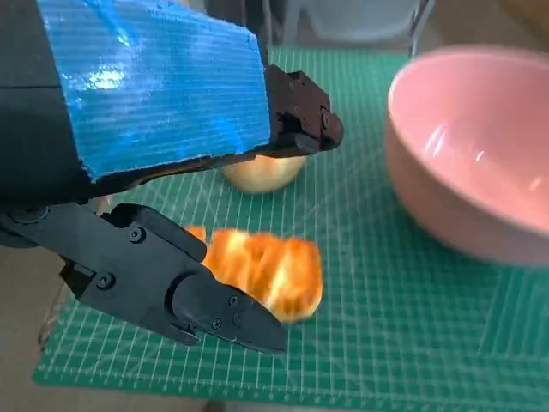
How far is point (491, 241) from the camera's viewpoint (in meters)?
0.201

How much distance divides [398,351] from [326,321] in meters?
0.052

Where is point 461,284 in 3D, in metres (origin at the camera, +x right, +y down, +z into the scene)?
(0.146, 0.059, 0.259)

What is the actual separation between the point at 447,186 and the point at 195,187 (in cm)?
21.0

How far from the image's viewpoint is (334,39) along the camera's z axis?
35.71 inches

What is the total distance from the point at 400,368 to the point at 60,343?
0.228 meters

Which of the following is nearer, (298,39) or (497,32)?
(298,39)

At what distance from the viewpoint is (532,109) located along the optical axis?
0.294 m

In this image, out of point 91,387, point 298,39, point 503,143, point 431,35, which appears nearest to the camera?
point 91,387

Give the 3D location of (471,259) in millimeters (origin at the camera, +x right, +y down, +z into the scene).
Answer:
(161, 42, 272)

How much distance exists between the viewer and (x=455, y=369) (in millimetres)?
221

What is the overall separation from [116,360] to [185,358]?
45 mm

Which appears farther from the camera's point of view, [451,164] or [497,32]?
[497,32]

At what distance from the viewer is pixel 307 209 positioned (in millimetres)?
300

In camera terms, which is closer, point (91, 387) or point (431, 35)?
point (91, 387)

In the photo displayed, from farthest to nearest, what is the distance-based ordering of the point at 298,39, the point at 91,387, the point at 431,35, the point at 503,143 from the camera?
1. the point at 431,35
2. the point at 298,39
3. the point at 503,143
4. the point at 91,387

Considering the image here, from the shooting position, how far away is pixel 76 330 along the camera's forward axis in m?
0.231

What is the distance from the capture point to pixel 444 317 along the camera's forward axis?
24.3 cm

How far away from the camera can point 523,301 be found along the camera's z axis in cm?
25.1

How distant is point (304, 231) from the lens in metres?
0.286

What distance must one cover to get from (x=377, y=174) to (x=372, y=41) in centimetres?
75.9

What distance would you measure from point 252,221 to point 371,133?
0.173m

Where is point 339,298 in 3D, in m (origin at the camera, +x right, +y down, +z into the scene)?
(0.049, 0.067, 0.251)
